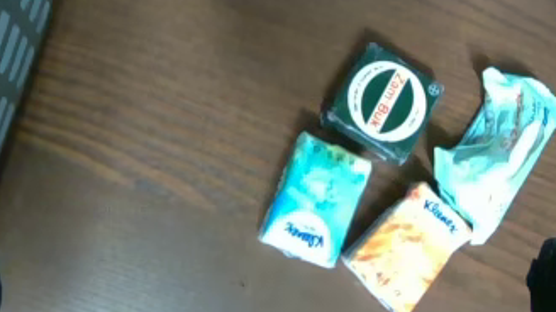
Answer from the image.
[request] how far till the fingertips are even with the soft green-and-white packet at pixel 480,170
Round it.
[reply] 9in
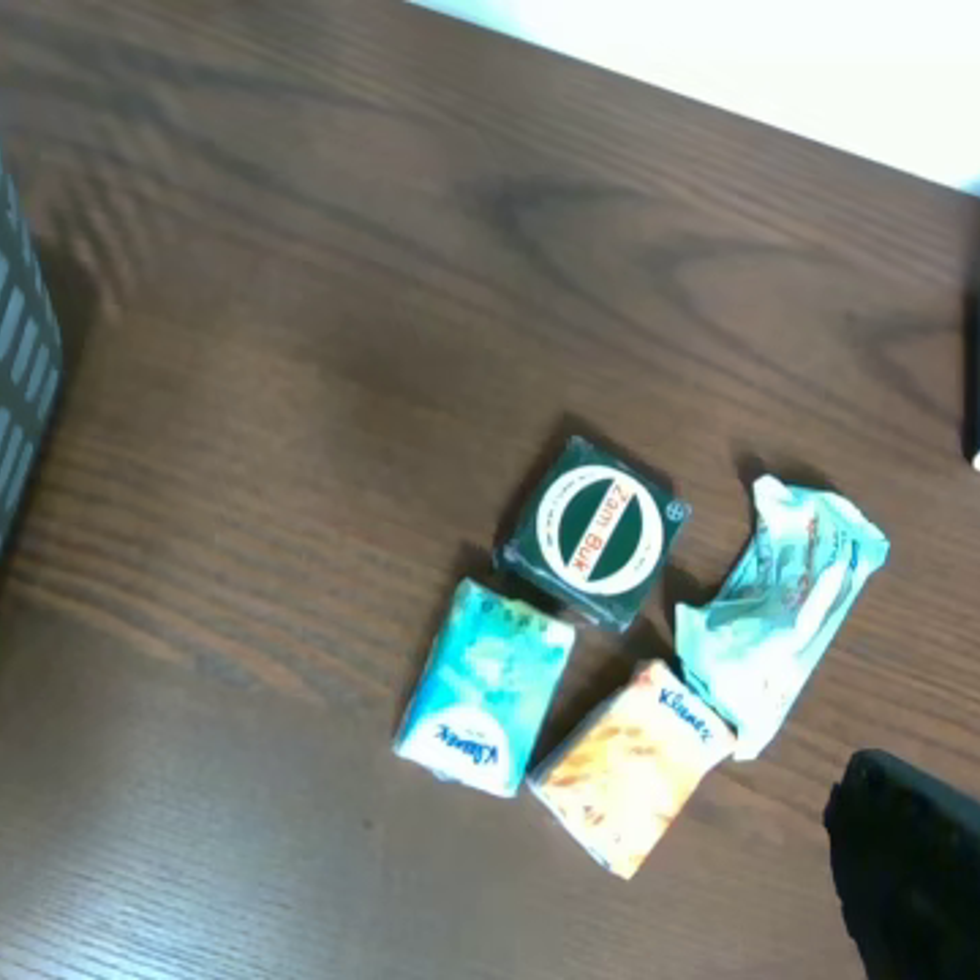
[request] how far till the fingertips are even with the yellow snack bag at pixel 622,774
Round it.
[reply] 8in
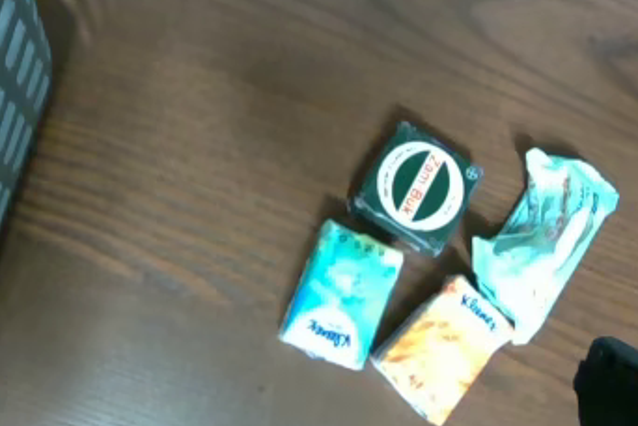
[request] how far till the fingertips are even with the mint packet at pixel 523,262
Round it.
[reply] 9in
